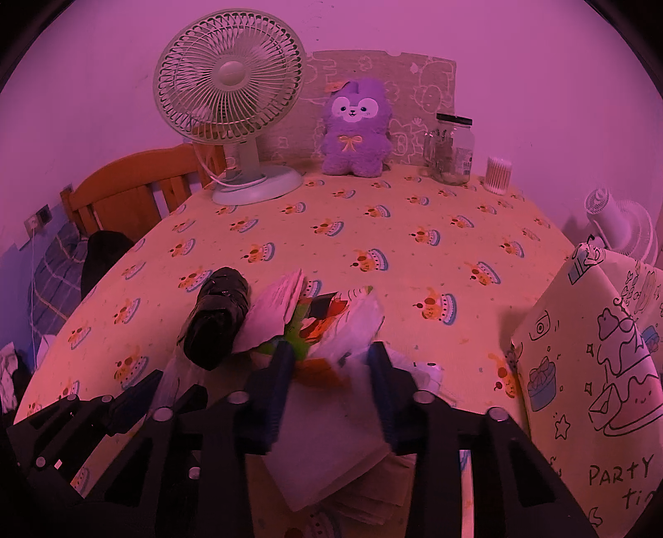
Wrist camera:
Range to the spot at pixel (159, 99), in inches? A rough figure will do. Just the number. 9
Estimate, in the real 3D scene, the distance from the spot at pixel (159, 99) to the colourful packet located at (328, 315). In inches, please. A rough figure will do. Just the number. 14
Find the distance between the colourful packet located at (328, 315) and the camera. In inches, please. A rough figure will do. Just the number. 5
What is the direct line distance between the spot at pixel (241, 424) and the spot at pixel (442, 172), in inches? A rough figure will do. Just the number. 20
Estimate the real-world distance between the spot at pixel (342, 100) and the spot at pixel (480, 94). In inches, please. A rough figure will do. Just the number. 13
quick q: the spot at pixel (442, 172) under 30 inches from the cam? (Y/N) Y.
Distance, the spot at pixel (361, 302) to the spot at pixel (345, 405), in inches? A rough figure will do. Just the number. 2
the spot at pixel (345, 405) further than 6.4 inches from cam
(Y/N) N.
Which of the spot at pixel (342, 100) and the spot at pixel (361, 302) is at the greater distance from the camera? spot at pixel (342, 100)
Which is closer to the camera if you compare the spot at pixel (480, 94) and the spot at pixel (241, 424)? spot at pixel (241, 424)
